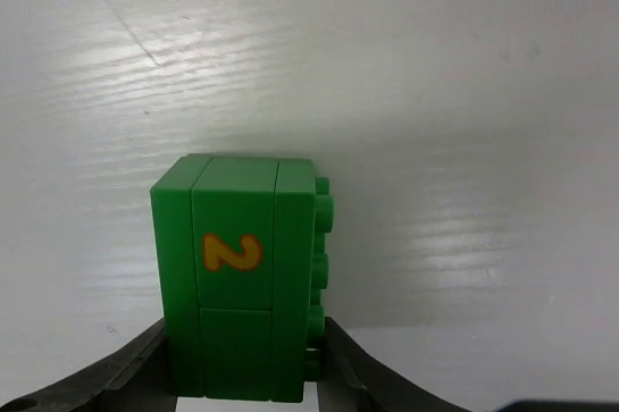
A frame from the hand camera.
Input: Before grasping, the arm should get the small green brick at x=168, y=194 into the image centre. Should the camera yaw left or right?
Output: Left
Input: To push the small green brick at x=168, y=194 off the farther of the photo's left and right edges, which side of it do I poke, right or left?
Output: Left
